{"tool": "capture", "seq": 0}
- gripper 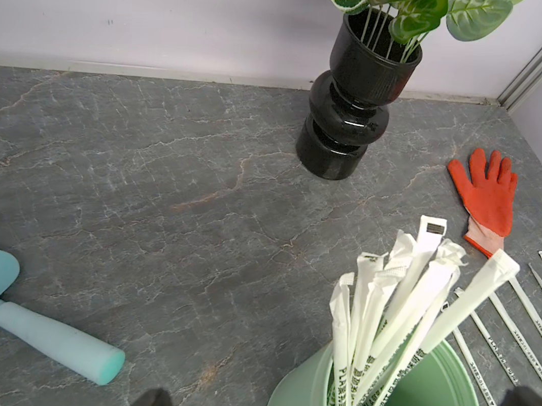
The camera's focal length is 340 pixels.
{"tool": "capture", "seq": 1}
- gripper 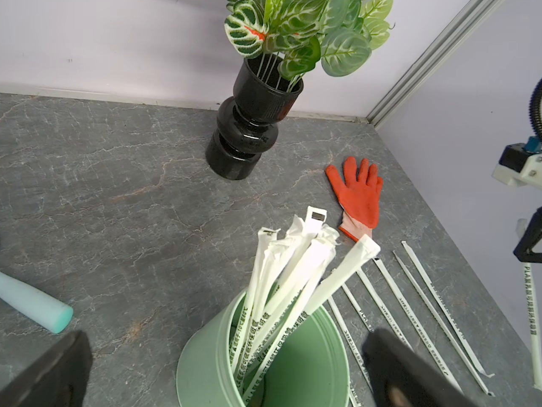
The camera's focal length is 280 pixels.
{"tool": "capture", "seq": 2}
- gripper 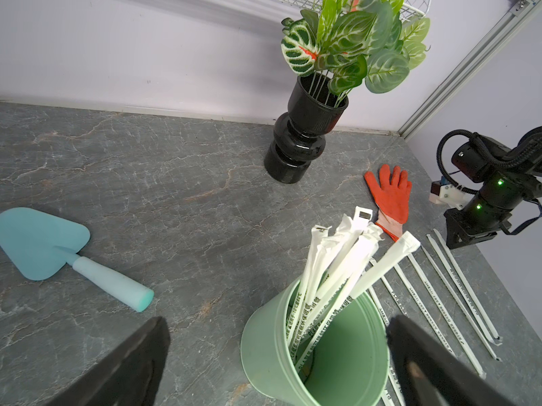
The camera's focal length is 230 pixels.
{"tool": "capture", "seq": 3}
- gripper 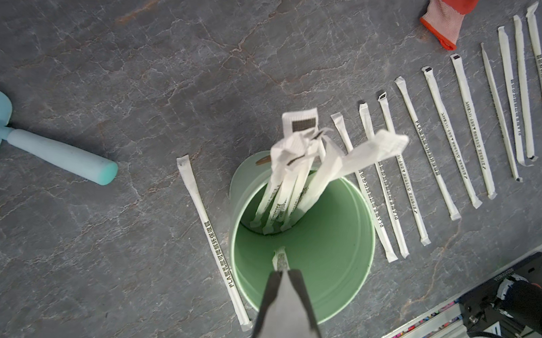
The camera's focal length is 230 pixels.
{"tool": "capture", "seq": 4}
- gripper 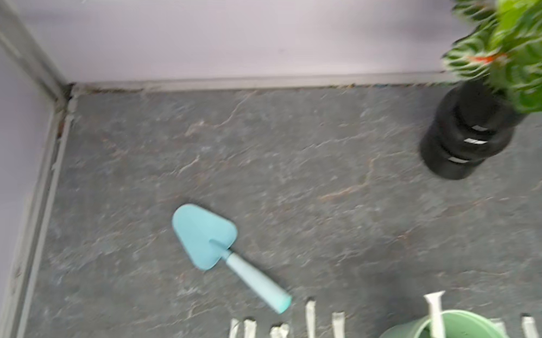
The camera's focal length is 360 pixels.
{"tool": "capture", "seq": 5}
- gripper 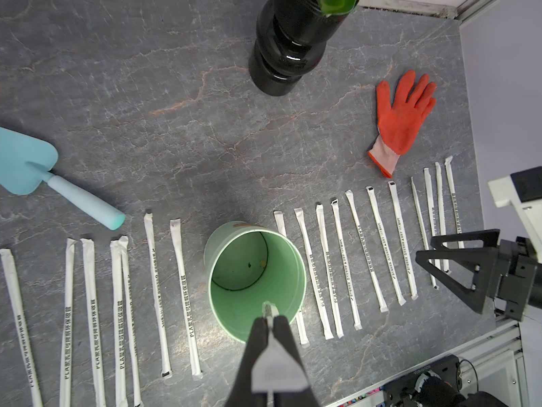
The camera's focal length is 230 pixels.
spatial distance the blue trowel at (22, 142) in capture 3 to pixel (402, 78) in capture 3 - 46.2 centimetres.
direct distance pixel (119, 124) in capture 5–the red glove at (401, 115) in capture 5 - 51.9 centimetres.
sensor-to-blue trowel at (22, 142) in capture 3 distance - 23.8 centimetres.
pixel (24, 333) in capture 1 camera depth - 25.9 centimetres.
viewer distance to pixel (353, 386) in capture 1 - 41.6 centimetres.
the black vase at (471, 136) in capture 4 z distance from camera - 47.0 centimetres.
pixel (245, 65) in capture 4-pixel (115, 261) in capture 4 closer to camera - Pixel (115, 261) in capture 4.
